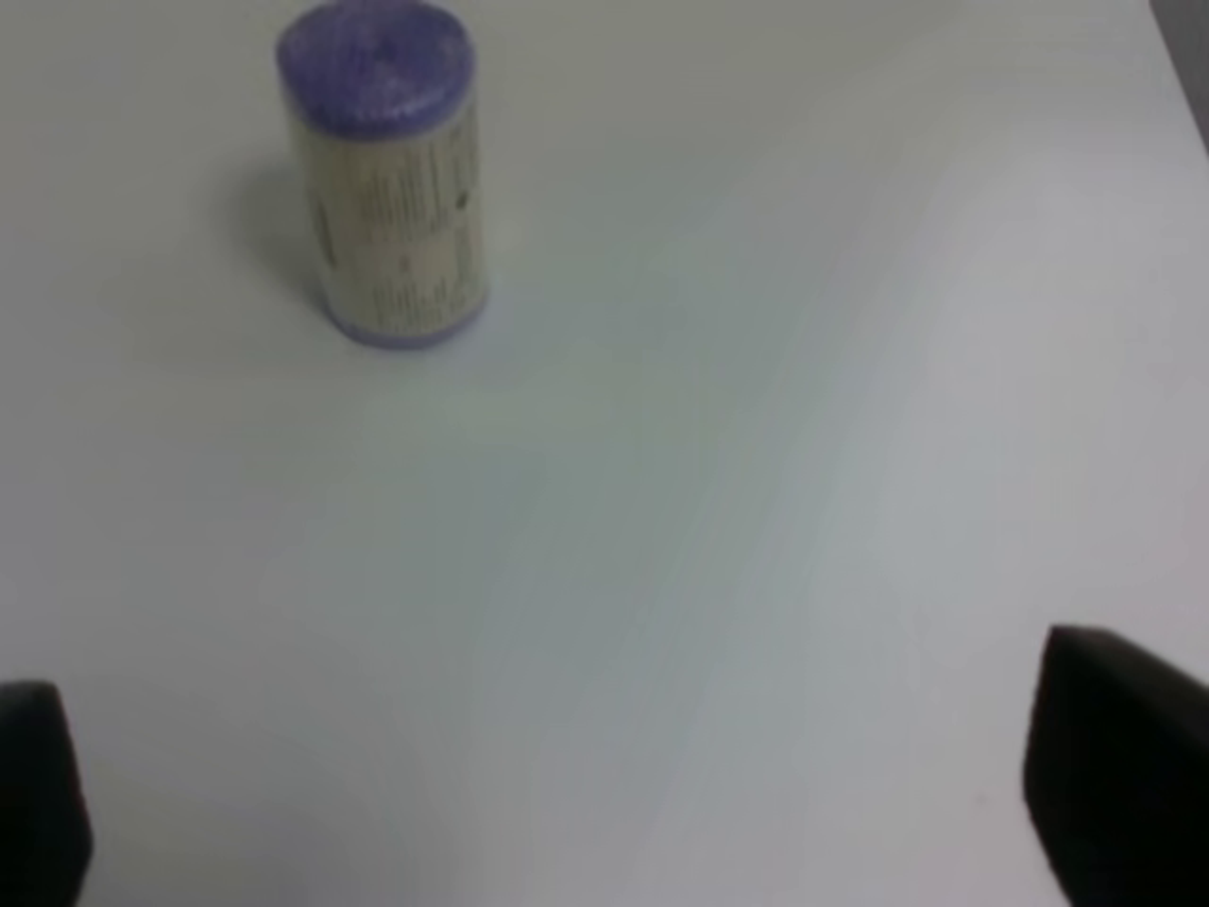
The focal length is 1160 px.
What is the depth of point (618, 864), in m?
0.352
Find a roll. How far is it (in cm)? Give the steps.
Position in the image: (388, 174)
Endpoints: (302, 177), (478, 169)
Span in the image = √((478 - 302)² + (177 - 169)²) = 176 px
Physical span ≈ 5.8 cm
Depth = focal length × physical span / span in the image = 1160 × 5.8 / 176 = 38.2 cm
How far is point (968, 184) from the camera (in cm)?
52.0
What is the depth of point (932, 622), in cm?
40.1
